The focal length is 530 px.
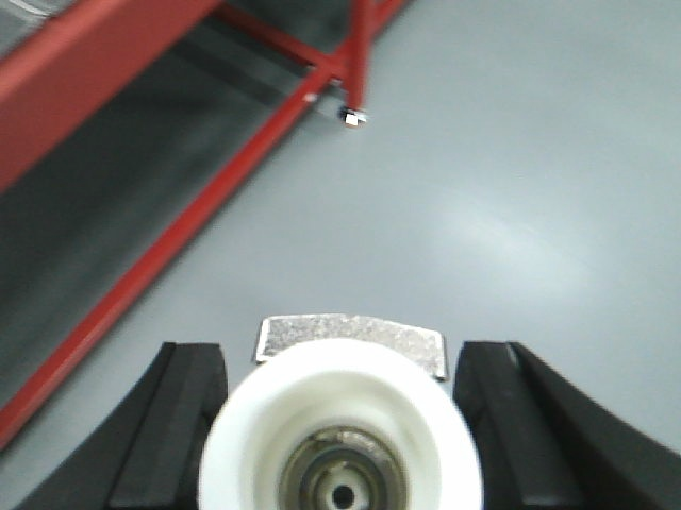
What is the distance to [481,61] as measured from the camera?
5.132 ft

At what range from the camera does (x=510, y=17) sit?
5.366ft

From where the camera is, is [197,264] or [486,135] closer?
[197,264]

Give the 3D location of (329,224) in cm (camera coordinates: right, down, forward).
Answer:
(-2.7, -3.3, 132.2)

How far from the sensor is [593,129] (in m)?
1.464

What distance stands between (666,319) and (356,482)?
1.376 metres

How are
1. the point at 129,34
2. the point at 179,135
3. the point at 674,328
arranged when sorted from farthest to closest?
the point at 179,135, the point at 674,328, the point at 129,34

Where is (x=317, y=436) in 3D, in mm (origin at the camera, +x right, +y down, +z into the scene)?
(-5, 43, 115)

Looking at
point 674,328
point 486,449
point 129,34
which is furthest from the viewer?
point 674,328

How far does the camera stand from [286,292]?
49.31 inches

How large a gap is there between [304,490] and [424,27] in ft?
5.530

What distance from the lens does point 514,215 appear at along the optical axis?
4.407ft

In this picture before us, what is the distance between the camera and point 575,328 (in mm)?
1229

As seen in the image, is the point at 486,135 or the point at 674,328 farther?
the point at 486,135

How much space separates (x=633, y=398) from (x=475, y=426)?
4.163 feet

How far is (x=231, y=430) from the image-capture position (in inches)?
4.02

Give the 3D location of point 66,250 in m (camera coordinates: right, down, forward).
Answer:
(-0.658, 0.030, 1.278)

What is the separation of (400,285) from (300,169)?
0.406 metres

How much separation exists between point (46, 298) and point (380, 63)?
1.082m

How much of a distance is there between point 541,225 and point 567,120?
35.1 cm

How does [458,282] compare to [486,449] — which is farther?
[458,282]

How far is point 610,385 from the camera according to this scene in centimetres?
118.4

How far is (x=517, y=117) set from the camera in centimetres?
147.3
